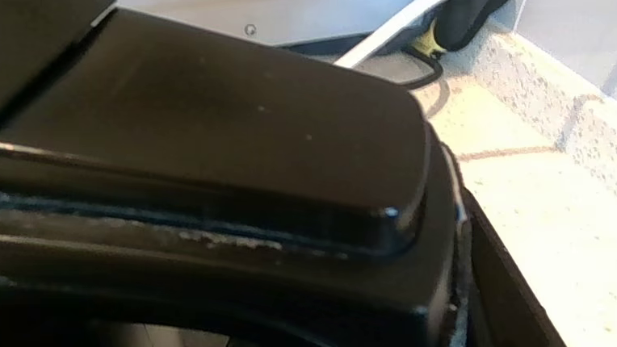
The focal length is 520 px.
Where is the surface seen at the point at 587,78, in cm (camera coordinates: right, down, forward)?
(19.1, -6.5, 34.9)

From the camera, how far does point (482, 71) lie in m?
0.417

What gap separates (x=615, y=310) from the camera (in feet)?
0.843

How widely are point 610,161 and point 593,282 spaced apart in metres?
0.097

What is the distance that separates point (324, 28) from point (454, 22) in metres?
0.104

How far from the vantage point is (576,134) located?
349 mm

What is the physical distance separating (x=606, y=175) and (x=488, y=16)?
15.2cm

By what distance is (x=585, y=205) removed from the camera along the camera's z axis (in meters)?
0.319

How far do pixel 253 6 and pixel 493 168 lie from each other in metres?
0.196

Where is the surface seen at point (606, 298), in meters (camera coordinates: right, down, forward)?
(0.159, 0.066, 0.263)

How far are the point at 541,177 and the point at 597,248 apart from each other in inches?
2.49

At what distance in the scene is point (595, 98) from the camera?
0.340 m

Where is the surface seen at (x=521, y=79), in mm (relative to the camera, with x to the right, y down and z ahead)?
(159, -70, 385)

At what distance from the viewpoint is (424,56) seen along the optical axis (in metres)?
0.437

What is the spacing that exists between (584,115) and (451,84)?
108mm

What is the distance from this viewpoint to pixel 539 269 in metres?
0.276

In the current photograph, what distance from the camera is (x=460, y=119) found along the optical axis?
38.3 centimetres

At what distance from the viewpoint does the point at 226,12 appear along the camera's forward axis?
0.360m
